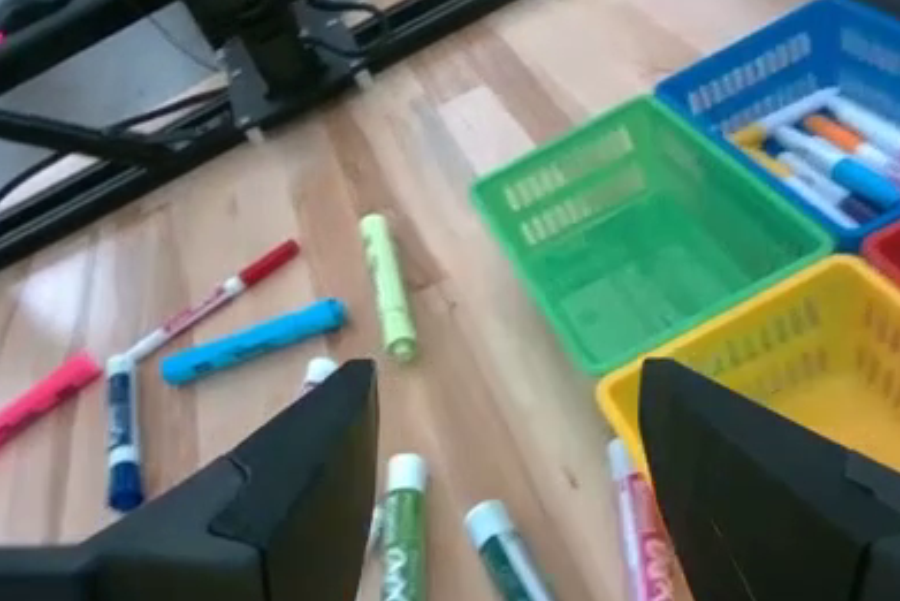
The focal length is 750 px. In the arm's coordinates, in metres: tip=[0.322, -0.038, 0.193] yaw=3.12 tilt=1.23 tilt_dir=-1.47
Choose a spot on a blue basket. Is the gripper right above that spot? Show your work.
Blue basket: at (841, 148)
Where the gripper would land: below the picture
Error right in the picture: about 0.144 m
Error up in the picture: about 0.254 m
Picture right, in the arm's axes = (cos(yaw), sin(yaw)) = (cos(3.12), sin(3.12)) = (-1.000, 0.022)
Picture up, in the arm's axes = (-sin(yaw), cos(yaw)) = (-0.022, -1.000)
Move = error right * picture right + error up * picture up = 0.144 * (-1.000, 0.022) + 0.254 * (-0.022, -1.000) = (-0.150, -0.251) m
Target = tip + move = (0.322, -0.038) + (-0.150, -0.251) = (0.172, -0.289) m
Distance to move = sqrt((-0.150)^2 + (-0.251)^2) = 0.292 m
Lined up (within 0.02 m)? 0.292 >= 0.02, so no
